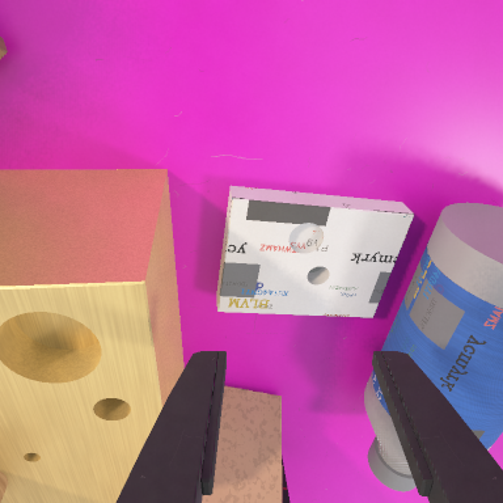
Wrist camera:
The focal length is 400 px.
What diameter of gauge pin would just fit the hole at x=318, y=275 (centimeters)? 1 cm.
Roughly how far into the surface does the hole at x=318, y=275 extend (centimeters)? 1 cm.
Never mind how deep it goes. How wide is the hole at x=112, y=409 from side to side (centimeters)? 1 cm.
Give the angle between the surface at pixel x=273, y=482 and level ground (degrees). 69°.
